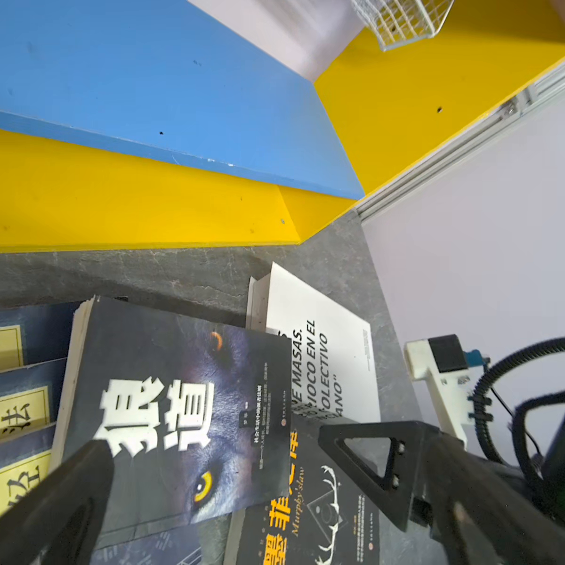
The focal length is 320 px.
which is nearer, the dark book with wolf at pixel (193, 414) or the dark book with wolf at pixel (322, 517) dark book with wolf at pixel (193, 414)
